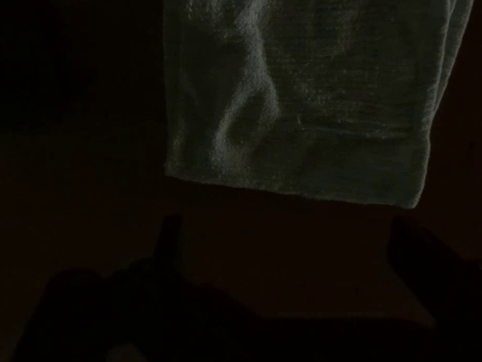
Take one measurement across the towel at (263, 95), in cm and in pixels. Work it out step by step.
Physical size ≈ 20.8 cm
Edge pixels: (165, 95), (442, 95)
Size in pixels = 442 − 165 = 277 px
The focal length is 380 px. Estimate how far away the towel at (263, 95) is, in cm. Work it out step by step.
Distance = focal length × physical size ÷ size in pixels = 380 × 20.8 ÷ 277 = 28.5 cm
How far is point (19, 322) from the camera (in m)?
0.43
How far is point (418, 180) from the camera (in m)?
0.30
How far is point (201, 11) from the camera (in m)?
0.28
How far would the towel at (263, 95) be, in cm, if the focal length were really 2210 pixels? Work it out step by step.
Distance = focal length × physical size ÷ size in pixels = 2210 × 20.8 ÷ 277 = 165.9 cm
